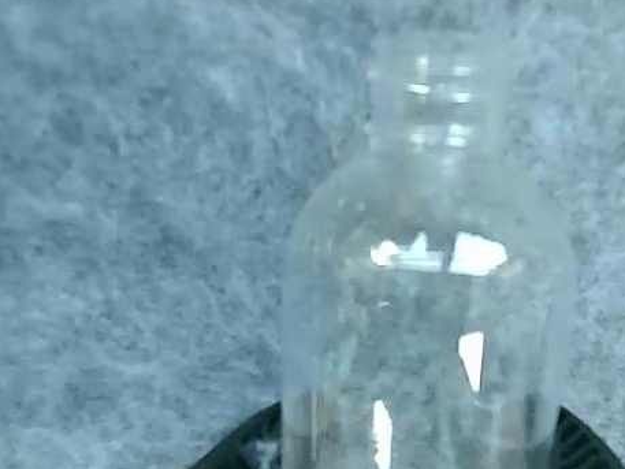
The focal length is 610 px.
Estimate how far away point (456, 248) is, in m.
0.101
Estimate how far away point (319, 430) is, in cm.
10.9
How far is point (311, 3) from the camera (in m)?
0.095
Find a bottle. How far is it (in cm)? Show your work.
Pixel: (430, 285)
Edges: (283, 327), (567, 331)
Apparent size = √((567 - 283)² + (331 - 327)²) = 284 px
True size ≈ 5.0 cm
Depth = focal length × true size / apparent size = 610 × 5.0 / 284 = 10.7 cm
